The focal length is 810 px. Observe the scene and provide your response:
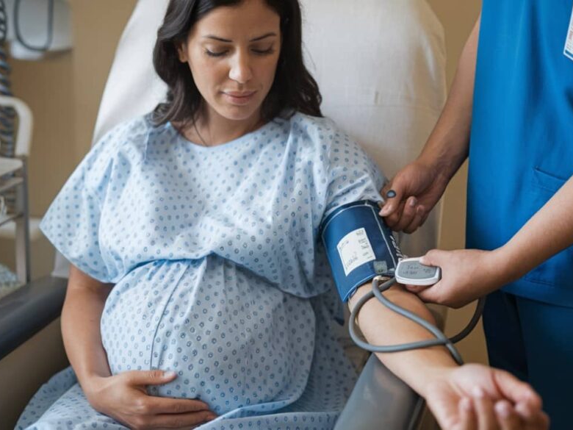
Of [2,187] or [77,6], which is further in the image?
[77,6]

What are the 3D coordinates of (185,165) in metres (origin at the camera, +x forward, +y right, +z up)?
(1.59, -0.20, 0.10)

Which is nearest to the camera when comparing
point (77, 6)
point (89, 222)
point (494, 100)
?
point (494, 100)

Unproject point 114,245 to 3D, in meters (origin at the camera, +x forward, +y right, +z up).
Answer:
(1.51, -0.32, -0.06)

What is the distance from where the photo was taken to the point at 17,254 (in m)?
1.79

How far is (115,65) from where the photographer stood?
187cm

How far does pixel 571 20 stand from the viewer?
3.78 ft

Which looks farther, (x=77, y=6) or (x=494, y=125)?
(x=77, y=6)

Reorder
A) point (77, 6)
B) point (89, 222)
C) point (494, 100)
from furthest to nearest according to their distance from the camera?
point (77, 6)
point (89, 222)
point (494, 100)

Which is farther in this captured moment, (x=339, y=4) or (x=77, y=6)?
(x=77, y=6)

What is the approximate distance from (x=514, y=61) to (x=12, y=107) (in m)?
1.47

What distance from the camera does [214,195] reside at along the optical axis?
5.04 ft

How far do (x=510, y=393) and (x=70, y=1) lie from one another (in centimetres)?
186

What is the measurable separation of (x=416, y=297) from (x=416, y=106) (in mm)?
550

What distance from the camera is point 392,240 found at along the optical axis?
1.37 meters

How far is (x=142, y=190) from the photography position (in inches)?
60.0

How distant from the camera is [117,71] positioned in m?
1.85

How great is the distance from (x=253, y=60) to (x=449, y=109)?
39 centimetres

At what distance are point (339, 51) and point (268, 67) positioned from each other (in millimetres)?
309

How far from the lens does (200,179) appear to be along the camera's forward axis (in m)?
1.57

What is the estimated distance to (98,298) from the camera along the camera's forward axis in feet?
5.31

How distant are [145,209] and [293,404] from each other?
0.44m

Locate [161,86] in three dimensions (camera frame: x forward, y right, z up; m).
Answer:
(1.80, -0.28, 0.29)
